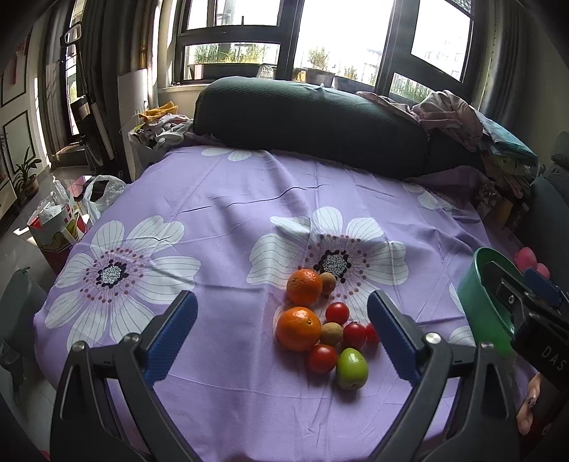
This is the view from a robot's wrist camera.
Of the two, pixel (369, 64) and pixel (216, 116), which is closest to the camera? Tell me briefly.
In the depth comparison of pixel (369, 64) and pixel (216, 116), the closer one is pixel (216, 116).

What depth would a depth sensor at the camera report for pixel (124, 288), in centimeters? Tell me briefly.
Seen from the camera, pixel (124, 288) lies at a depth of 21.9 centimetres.

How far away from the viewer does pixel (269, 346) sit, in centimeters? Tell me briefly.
The camera sees pixel (269, 346) at a depth of 19.0 centimetres.

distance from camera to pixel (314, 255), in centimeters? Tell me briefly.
From where the picture was taken, pixel (314, 255) is about 29.3 centimetres away.

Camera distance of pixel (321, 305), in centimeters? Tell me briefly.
Pixel (321, 305) lies at roughly 25.8 centimetres from the camera.

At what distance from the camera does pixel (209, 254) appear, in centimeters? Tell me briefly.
From the viewpoint of this photo, pixel (209, 254) is 28.8 centimetres away.

